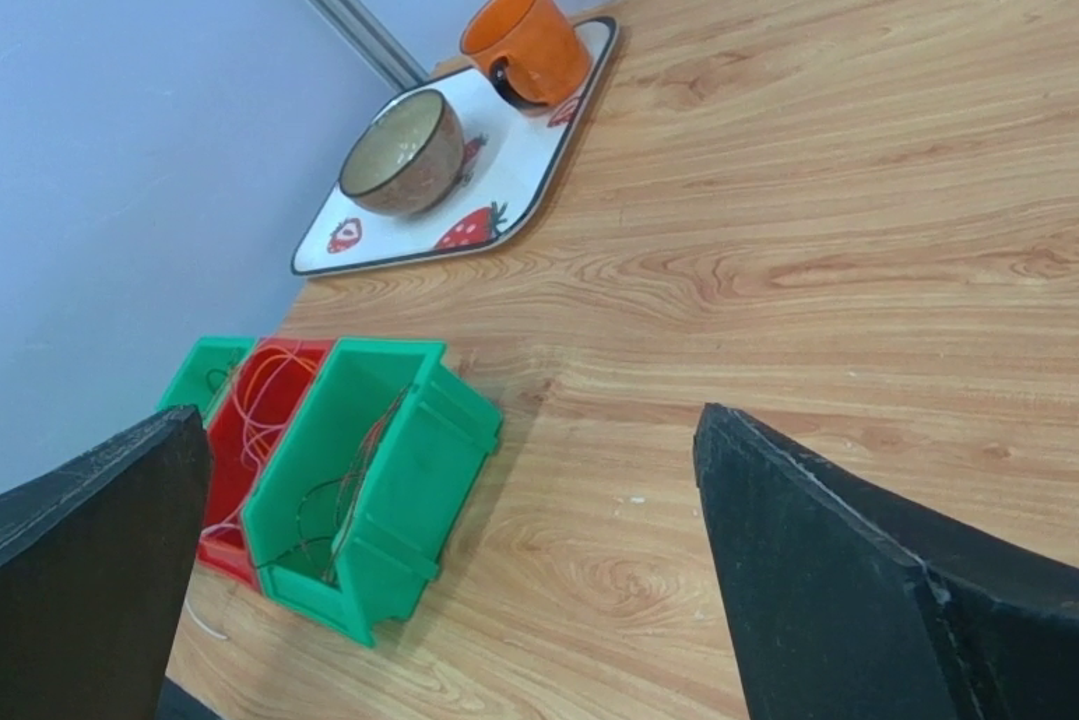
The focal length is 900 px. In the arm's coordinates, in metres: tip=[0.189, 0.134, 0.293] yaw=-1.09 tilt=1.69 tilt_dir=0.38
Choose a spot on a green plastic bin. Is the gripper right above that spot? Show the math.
Green plastic bin: pixel (355, 586)
Where the gripper would land: below the picture
Offset right in the picture ≈ -0.259 m
Offset up in the picture ≈ 0.188 m
Picture right, in the arm's axes = (cos(yaw), sin(yaw)) = (cos(-1.09), sin(-1.09)) = (0.462, -0.887)
Picture up, in the arm's axes = (-sin(yaw), cos(yaw)) = (0.887, 0.462)
Move = offset right × picture right + offset up × picture up = -0.259 × (0.462, -0.887) + 0.188 × (0.887, 0.462) = (0.047, 0.317) m
Target = tip + move = (0.189, 0.134) + (0.047, 0.317) = (0.236, 0.451) m
Distance to move = √(0.047² + 0.317²) = 0.320 m
Lined up (within 0.02 m)? 0.320 ≥ 0.02, so no
